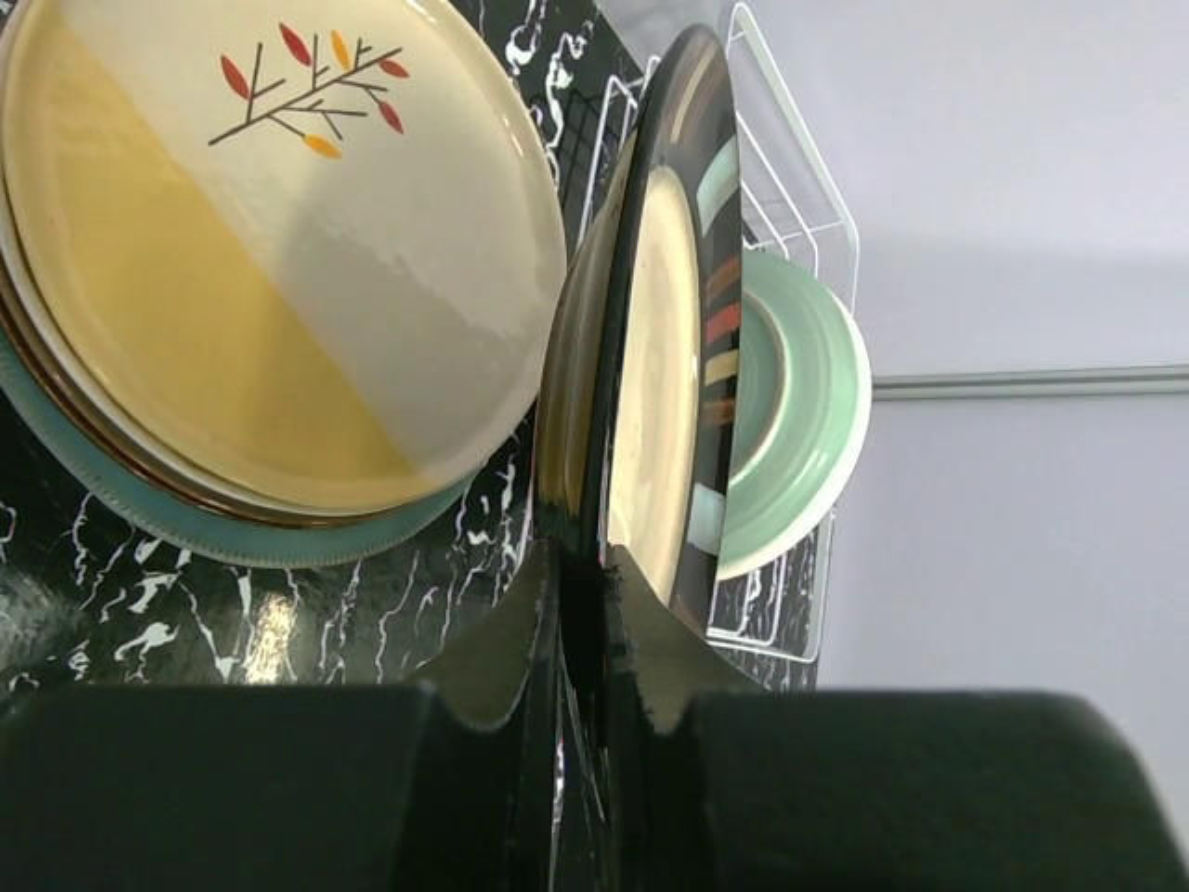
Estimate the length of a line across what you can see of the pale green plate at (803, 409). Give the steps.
Real size ≈ 14.8 cm
Edge pixels: (790, 547), (811, 276)
Size in pixels = √((811 − 790)² + (547 − 276)²) = 272 px
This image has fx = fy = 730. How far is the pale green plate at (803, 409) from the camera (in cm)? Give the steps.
Distance from the camera = focal length × real size / size in pixels = 730 × 14.8 / 272 = 39.7 cm
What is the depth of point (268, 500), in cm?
24.3
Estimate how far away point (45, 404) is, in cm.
21.8
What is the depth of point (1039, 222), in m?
0.655
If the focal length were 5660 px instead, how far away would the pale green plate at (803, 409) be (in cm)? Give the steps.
Distance from the camera = focal length × real size / size in pixels = 5660 × 14.8 / 272 = 308.0 cm
